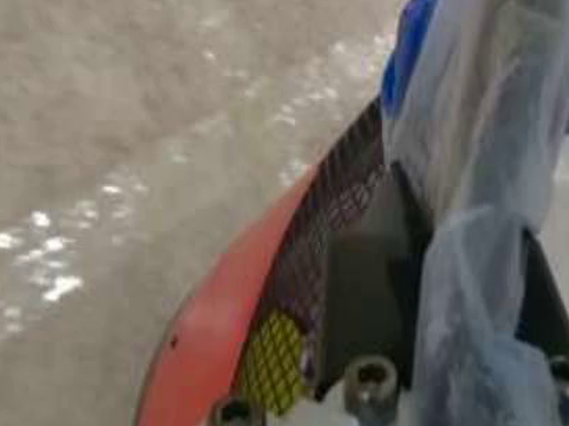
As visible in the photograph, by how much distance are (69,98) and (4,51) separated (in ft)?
0.135

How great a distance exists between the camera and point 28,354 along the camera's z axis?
385 mm

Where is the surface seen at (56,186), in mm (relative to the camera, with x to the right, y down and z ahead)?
(-133, -12, 417)

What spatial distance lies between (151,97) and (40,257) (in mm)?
108

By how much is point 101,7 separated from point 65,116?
67 millimetres

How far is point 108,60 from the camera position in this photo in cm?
45.4

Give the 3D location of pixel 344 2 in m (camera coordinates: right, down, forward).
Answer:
(0.050, -0.130, 0.555)

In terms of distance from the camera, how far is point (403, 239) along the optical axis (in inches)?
4.74

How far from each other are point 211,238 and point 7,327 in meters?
0.125

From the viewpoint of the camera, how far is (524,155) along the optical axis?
10.8 centimetres

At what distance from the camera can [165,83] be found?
18.33 inches

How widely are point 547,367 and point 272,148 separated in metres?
0.397

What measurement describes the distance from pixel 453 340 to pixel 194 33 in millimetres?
413

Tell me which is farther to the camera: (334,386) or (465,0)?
(465,0)

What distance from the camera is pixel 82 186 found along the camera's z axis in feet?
1.391

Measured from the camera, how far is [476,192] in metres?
0.107

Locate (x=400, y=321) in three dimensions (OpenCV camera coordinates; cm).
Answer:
(1.9, 1.3, 10.8)

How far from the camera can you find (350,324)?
0.108m

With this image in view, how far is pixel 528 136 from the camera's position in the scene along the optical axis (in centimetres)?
10.8
